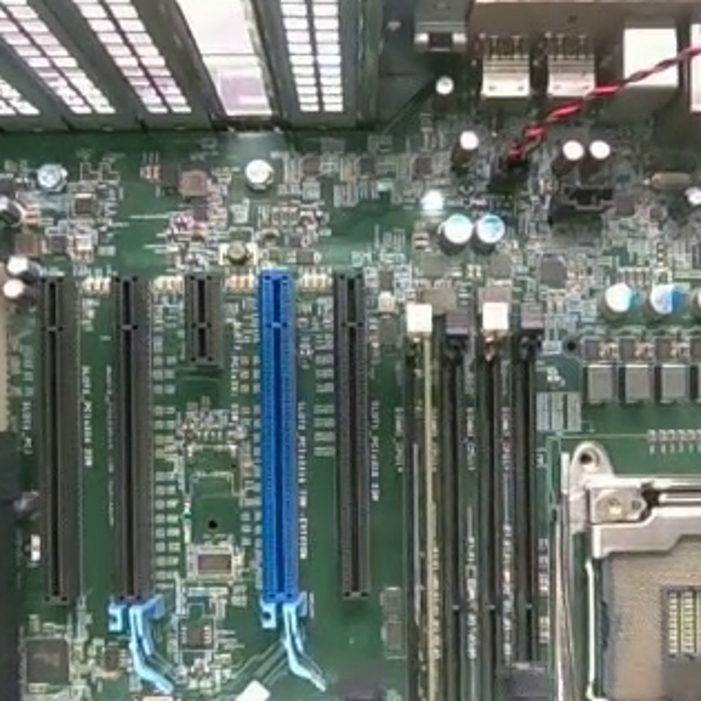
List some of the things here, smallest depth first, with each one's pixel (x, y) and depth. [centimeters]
- black PCIe slot: [58, 397], 24.0 cm
- black PCIe slot: [132, 408], 24.1 cm
- black PCIe slot: [350, 323], 24.1 cm
- black RAM slot: [203, 292], 24.2 cm
- blue PCIe slot: [279, 435], 24.3 cm
- blue capacitor: [662, 301], 24.5 cm
- black PCIe slot: [524, 504], 24.9 cm

